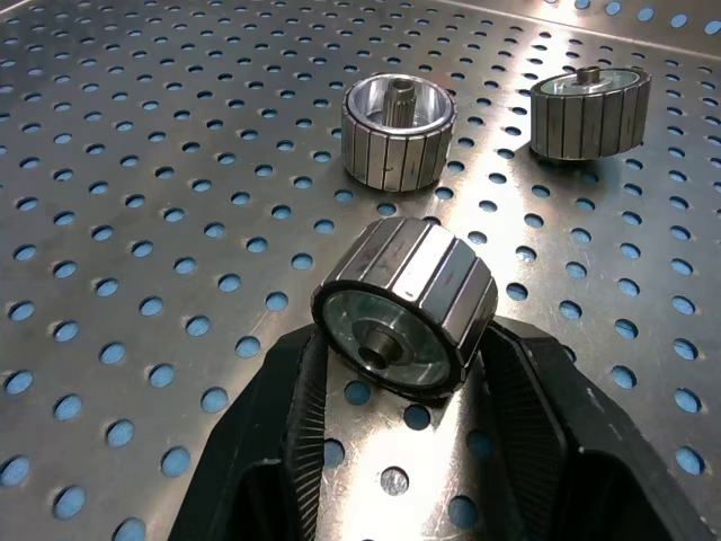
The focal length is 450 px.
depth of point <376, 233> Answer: about 105 mm
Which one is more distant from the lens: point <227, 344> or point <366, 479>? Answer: point <227, 344>
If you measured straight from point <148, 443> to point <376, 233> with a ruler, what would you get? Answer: about 74 mm
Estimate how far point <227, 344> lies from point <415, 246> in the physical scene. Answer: about 60 mm
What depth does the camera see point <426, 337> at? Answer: about 95 mm
